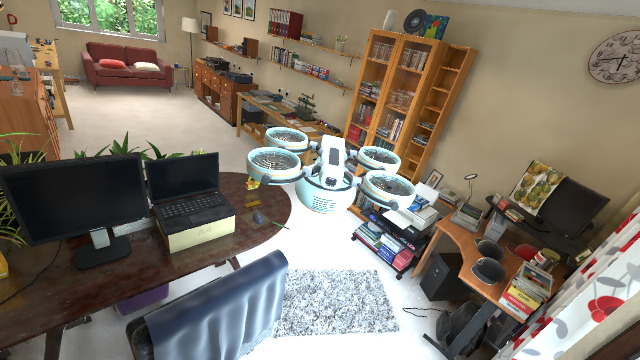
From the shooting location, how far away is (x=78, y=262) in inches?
43.37

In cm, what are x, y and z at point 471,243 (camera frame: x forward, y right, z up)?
(191.4, 114.0, -47.8)

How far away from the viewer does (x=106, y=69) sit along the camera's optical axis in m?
4.91

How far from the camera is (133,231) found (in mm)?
1318

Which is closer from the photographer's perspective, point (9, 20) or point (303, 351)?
point (303, 351)

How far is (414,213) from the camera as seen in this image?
2184 millimetres

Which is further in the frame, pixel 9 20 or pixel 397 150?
pixel 9 20

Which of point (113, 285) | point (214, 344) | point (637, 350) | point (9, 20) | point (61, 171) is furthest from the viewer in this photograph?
point (9, 20)

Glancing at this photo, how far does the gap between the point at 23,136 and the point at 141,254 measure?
221.5 cm

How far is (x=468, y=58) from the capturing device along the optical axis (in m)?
2.05

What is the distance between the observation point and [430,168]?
8.590ft

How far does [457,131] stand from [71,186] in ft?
8.72

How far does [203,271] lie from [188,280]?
0.403 feet

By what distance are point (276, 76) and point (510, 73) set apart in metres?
3.29

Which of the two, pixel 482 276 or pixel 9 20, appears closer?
pixel 482 276

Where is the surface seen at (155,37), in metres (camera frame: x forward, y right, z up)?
(5.898, -3.814, 3.304)

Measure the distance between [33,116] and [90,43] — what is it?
3998 mm

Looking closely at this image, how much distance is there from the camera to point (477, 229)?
2.05 metres

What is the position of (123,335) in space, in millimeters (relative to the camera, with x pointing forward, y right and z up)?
(1553, -1200, -950)

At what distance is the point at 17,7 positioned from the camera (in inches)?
173.67

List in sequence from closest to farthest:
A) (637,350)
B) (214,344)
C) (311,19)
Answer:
(214,344)
(637,350)
(311,19)

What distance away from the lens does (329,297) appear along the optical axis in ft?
6.76

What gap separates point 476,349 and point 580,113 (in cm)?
178.8
